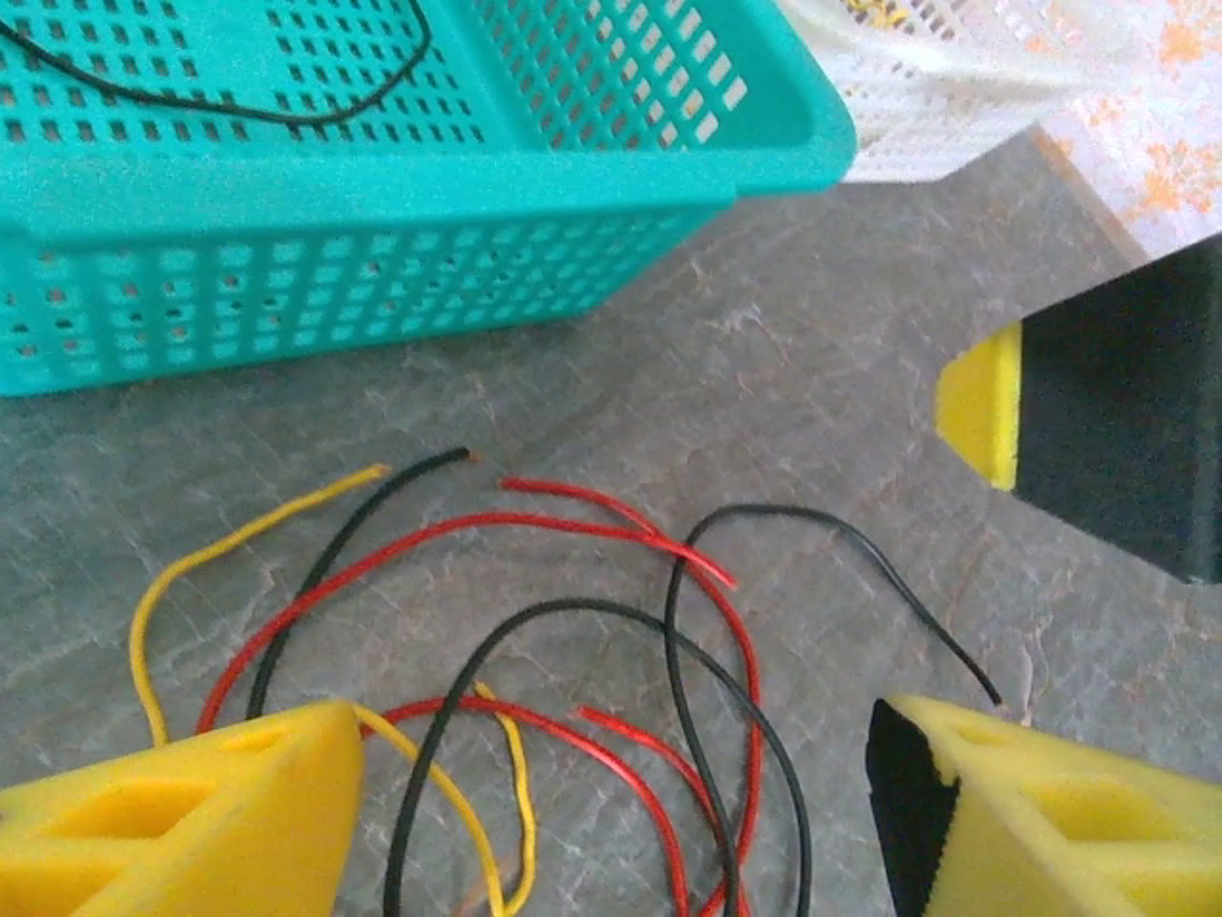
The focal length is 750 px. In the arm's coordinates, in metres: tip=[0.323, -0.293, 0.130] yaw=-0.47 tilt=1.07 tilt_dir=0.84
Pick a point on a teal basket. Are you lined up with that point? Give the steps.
Teal basket: at (562, 138)
Going straight down, the gripper lands at: (419, 828)
Error right in the image ≈ 0.018 m
Error up in the image ≈ 0.241 m
Image right, in the arm's axes = (cos(yaw), sin(yaw)) = (cos(-0.47), sin(-0.47)) = (0.892, -0.453)
Image up, in the arm's axes = (-sin(yaw), cos(yaw)) = (0.453, 0.892)
Move = error right · image right + error up · image up = 0.018 · (0.892, -0.453) + 0.241 · (0.453, 0.892) = (0.125, 0.207) m
Target = tip + move = (0.323, -0.293) + (0.125, 0.207) = (0.448, -0.086) m
Length of the move = √(0.125² + 0.207²) = 0.242 m
Lined up (within 0.02 m)? 0.242 ≥ 0.02, so no
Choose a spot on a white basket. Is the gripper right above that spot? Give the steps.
White basket: at (905, 86)
Going straight down, the gripper lands at: (419, 828)
Error right in the image ≈ 0.135 m
Error up in the image ≈ 0.256 m
Image right, in the arm's axes = (cos(yaw), sin(yaw)) = (cos(-0.47), sin(-0.47)) = (0.892, -0.453)
Image up, in the arm's axes = (-sin(yaw), cos(yaw)) = (0.453, 0.892)
Move = error right · image right + error up · image up = 0.135 · (0.892, -0.453) + 0.256 · (0.453, 0.892) = (0.236, 0.167) m
Target = tip + move = (0.323, -0.293) + (0.236, 0.167) = (0.559, -0.126) m
Length of the move = √(0.236² + 0.167²) = 0.289 m
Lined up (within 0.02 m)? 0.289 ≥ 0.02, so no
